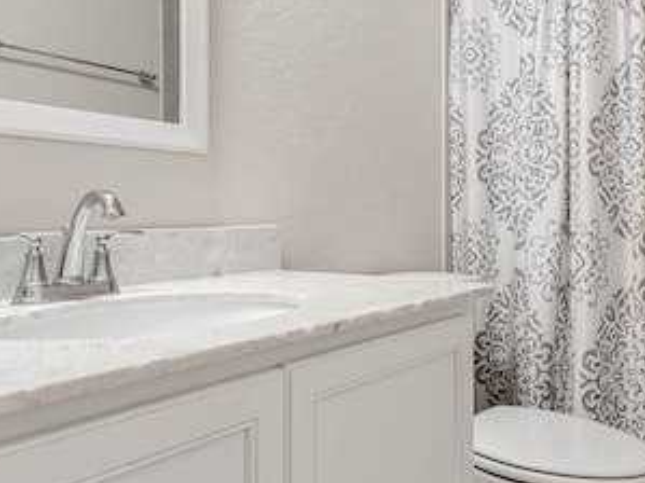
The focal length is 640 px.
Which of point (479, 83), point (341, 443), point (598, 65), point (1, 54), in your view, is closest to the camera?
point (341, 443)

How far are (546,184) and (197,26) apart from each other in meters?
0.94

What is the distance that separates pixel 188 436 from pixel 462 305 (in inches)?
19.6

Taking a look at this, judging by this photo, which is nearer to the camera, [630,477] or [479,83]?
[630,477]

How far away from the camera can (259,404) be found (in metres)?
0.67

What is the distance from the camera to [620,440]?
51.5 inches

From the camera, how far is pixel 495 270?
1.77 m

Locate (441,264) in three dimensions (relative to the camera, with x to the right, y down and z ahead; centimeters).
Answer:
(36, 7, 186)

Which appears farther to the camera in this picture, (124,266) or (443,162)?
(443,162)

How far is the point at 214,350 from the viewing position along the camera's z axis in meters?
0.60

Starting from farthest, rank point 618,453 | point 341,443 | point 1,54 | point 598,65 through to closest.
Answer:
1. point 598,65
2. point 618,453
3. point 1,54
4. point 341,443

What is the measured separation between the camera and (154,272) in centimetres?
114

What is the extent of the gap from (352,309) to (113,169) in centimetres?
54

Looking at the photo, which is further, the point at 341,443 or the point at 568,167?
the point at 568,167

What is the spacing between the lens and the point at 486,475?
1295 millimetres

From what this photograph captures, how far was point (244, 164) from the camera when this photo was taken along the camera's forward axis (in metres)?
1.31

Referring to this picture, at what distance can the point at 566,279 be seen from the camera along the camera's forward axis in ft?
5.25

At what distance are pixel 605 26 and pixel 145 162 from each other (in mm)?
1145

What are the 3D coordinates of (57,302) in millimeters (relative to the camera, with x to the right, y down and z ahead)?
(-355, 82, 944)

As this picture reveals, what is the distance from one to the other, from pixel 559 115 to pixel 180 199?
0.98 meters

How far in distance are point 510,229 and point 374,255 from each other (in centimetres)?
40

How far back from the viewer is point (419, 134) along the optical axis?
174cm

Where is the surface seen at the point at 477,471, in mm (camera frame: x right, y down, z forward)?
(328, 475, 1312)
